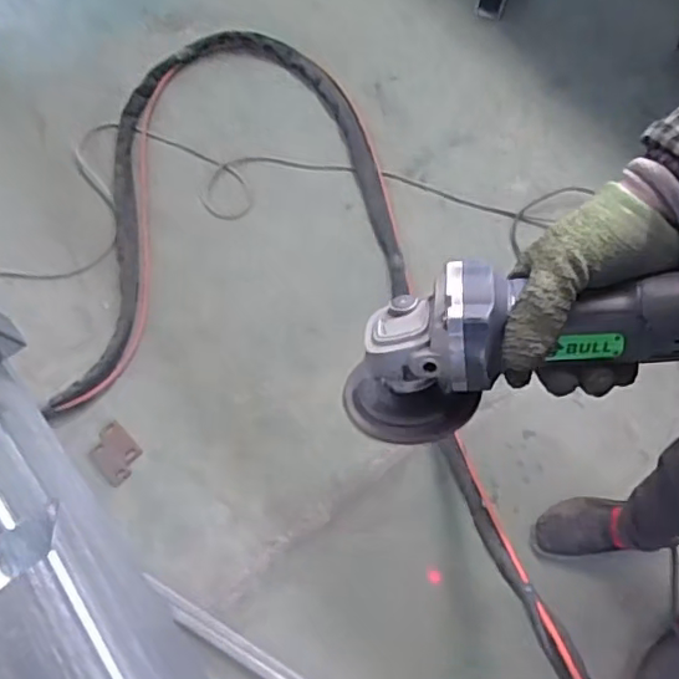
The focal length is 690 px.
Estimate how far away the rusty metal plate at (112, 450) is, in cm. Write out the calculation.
Edges: (97, 436), (131, 474)
Actual span ≈ 9.7 cm
Span in pixels = √((131 - 97)² + (474 - 436)²) = 51 px
Distance from the camera = focal length · actual span / span in pixels = 690 · 9.7 / 51 = 131.2 cm
